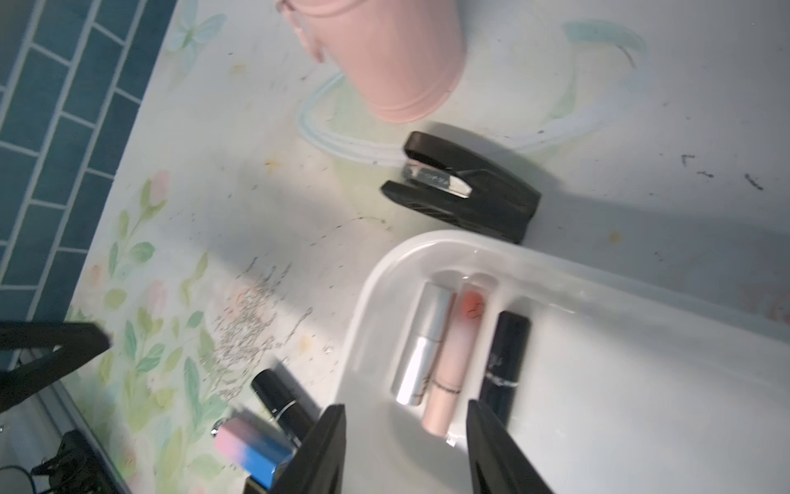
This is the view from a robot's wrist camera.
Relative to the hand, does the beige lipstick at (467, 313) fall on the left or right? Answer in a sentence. The side of the gripper that the beige lipstick at (467, 313) is on is the right.
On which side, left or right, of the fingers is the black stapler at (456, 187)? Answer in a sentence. With the gripper as reference, the black stapler at (456, 187) sits to the right.
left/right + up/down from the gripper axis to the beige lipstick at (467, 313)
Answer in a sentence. Aligning the claw with the beige lipstick at (467, 313) in the tool frame takes 4.3 cm right and 2.3 cm down.
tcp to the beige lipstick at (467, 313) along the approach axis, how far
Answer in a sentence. In the gripper's forward direction, the gap from the tips to the beige lipstick at (467, 313) measures 8.2 cm.
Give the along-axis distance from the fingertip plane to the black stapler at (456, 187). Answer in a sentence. The gripper's remaining advance to be level with the black stapler at (456, 187) is 11.9 cm.
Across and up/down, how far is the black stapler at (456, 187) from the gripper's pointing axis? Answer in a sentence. To center the black stapler at (456, 187) on the tool axis, the gripper moves 3.7 cm right and 4.3 cm up.
